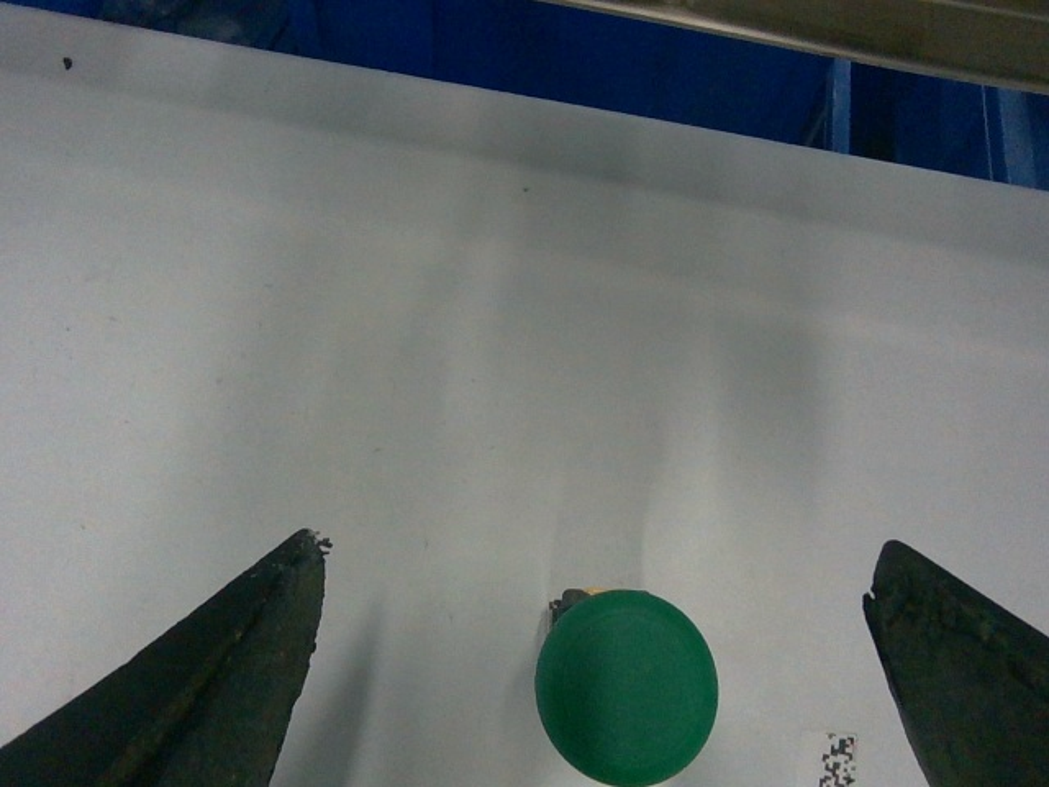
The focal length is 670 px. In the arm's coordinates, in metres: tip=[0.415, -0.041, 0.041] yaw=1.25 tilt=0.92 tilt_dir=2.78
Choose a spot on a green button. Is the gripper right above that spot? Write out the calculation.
Green button: pixel (626, 686)
Going straight down, the gripper lands at: (569, 596)
Offset right in the image ≈ 0.012 m
Offset up in the image ≈ -0.017 m
Image right, in the arm's axes = (cos(yaw), sin(yaw)) = (cos(1.25), sin(1.25)) = (0.315, 0.949)
Image up, in the arm's axes = (-sin(yaw), cos(yaw)) = (-0.949, 0.315)
Move = offset right × image right + offset up × image up = 0.012 × (0.315, 0.949) + (-0.017) × (-0.949, 0.315) = (0.020, 0.006) m
New position = tip + move = (0.415, -0.041) + (0.020, 0.006) = (0.435, -0.035) m
Distance to move = √(0.020² + 0.006²) = 0.021 m
Lined up (within 0.02 m)? 0.021 ≥ 0.02, so no
